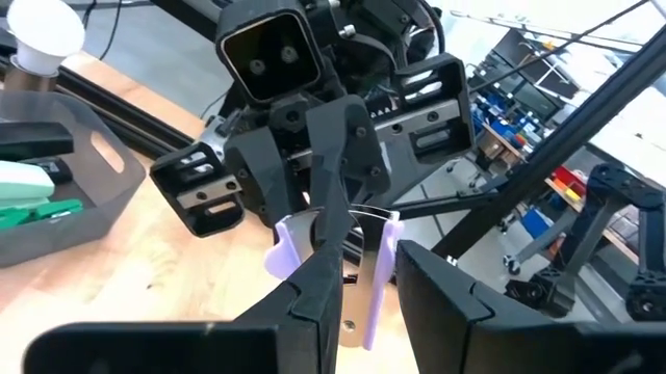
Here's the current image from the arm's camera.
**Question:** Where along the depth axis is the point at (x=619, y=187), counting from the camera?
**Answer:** around 59.4 cm

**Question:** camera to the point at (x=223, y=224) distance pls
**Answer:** around 22.1 cm

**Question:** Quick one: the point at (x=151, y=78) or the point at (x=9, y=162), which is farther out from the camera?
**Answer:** the point at (x=151, y=78)

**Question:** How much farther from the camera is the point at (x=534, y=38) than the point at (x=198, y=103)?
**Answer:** around 190.6 cm

